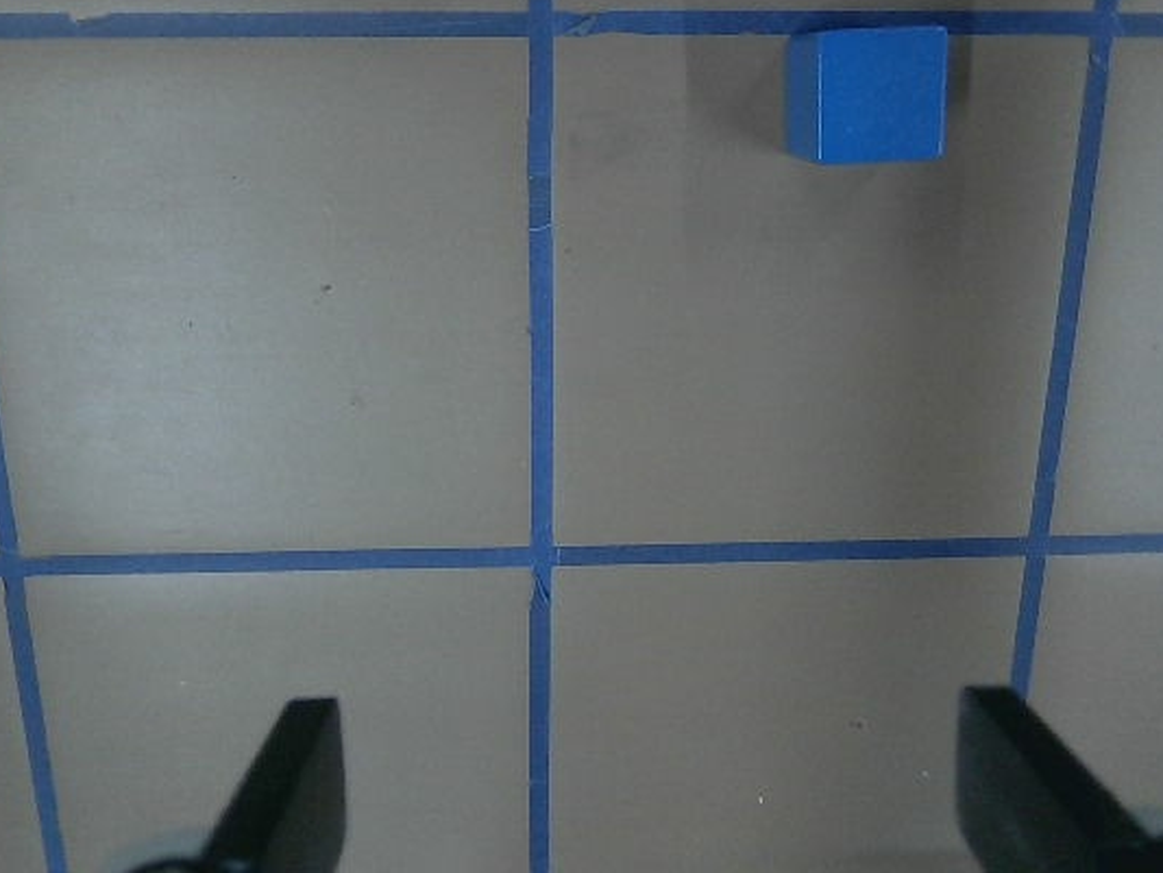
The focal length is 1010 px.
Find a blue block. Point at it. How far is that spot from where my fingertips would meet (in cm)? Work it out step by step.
Where the fingertips would meet: at (643, 715), depth ~ 16.0 cm
Blue block: at (865, 88), depth ~ 38.1 cm
Ahead = object depth - fingertip depth = 38.1 - 16.0 = 22.1 cm
Right of the fingertips ~ 10.0 cm
Down from the fingertips ~ -15.6 cm
Distance = sqrt(ahead**2 + right**2 + down**2) = sqrt(22.1**2 + 10.0**2 + (-15.6)**2) = 28.8 cm
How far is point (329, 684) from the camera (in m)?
0.492
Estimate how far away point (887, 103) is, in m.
0.383
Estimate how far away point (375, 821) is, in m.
0.513
